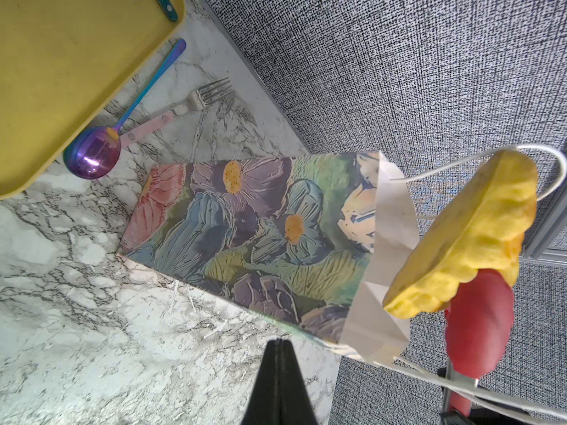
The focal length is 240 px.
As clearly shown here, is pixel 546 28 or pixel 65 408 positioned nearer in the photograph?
pixel 65 408

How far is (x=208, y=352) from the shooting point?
370mm

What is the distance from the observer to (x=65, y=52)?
0.712ft

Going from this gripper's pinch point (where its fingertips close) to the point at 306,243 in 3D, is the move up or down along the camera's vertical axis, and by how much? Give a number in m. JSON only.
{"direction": "up", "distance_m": 0.035}

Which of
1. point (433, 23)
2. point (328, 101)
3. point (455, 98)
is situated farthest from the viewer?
point (328, 101)

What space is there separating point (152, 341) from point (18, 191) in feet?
0.69

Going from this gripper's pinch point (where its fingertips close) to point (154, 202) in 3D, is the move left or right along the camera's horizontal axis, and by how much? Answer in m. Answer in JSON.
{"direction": "left", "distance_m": 0.137}

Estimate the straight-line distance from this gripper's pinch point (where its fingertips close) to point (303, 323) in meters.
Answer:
0.03

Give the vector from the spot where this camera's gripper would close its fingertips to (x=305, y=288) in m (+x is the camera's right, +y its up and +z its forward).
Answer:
(0.015, 0.013, 0.036)

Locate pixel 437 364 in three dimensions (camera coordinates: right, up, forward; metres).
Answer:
(0.482, -0.448, 0.757)

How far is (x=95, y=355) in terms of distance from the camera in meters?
0.25

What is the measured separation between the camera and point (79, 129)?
0.22 metres

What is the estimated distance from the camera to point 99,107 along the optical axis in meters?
0.23

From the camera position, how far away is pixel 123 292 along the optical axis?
26.7 centimetres

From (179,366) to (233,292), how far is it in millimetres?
266

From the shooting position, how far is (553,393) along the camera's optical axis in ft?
2.02

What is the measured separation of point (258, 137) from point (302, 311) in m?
0.36

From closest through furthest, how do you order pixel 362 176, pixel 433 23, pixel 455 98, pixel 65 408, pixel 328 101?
pixel 362 176 < pixel 65 408 < pixel 433 23 < pixel 455 98 < pixel 328 101

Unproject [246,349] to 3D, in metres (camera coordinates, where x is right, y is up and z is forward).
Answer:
(-0.069, -0.242, 0.441)

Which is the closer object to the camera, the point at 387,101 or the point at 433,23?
the point at 433,23

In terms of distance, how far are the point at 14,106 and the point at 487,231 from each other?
35.8cm

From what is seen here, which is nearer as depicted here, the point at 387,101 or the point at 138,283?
the point at 138,283

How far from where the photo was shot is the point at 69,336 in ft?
0.75

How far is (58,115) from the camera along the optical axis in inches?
8.48

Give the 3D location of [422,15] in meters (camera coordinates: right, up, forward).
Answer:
(0.182, 0.242, 0.323)

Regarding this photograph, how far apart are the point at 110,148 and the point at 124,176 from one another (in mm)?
33

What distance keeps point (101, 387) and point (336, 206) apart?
322 mm
